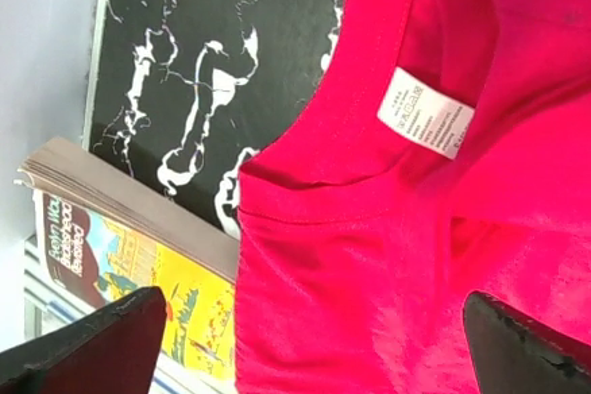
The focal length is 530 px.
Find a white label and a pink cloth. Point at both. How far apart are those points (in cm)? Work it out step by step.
White label: pixel (428, 118), depth ≈ 21.2 cm
Pink cloth: pixel (590, 27), depth ≈ 16.3 cm
Offset across the image ≈ 4.5 cm
Depth offset = 21.2 - 16.3 = 4.9 cm
Distance = √(offset across the image² + depth offset²) = √(4.5² + 4.9²) = 6.7 cm
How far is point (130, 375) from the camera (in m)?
0.122
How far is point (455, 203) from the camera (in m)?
0.211
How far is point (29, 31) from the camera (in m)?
0.284
